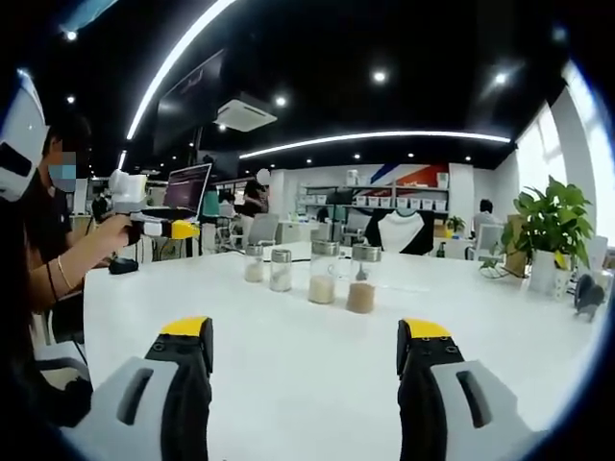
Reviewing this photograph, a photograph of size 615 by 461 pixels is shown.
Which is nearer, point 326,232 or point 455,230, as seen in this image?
point 455,230

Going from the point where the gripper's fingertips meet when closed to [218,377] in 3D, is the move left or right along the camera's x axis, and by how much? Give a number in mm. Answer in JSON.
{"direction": "left", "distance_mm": 101}

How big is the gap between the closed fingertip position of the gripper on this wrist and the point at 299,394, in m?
0.11

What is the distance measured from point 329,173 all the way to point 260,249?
214.80 inches

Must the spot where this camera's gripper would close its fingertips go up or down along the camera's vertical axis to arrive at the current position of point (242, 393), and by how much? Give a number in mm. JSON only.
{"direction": "down", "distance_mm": 102}

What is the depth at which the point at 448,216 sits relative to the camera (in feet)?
12.65

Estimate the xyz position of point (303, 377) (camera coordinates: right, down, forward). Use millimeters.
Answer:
(-2, 158, 176)

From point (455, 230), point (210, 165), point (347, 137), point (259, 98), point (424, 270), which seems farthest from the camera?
point (347, 137)

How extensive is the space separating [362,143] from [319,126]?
1350 millimetres

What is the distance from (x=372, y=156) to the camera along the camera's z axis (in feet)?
16.82

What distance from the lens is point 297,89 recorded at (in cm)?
261.8

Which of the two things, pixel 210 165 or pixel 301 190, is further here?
pixel 301 190

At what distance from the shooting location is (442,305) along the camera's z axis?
342 millimetres

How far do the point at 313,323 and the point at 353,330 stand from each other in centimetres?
6.5

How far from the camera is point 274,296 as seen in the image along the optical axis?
1.333ft

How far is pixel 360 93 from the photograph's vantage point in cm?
257.1

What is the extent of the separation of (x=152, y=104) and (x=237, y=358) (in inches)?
159.87

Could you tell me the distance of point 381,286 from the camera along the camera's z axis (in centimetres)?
48.6

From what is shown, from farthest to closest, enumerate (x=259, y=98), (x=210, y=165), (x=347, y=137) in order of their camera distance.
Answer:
(x=347, y=137) > (x=259, y=98) > (x=210, y=165)

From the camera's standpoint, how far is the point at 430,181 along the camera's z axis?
4.22m

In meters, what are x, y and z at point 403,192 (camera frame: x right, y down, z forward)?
(2.457, -0.948, 4.604)

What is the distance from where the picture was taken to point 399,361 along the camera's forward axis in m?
0.08

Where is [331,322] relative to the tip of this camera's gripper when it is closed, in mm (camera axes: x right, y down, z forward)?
(32, 95, 179)

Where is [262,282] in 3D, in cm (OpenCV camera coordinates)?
(-10.4, 13.0, 48.5)

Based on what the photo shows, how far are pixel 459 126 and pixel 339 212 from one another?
10.324 ft

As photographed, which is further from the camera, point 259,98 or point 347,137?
point 347,137

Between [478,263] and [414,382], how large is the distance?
42.67 inches
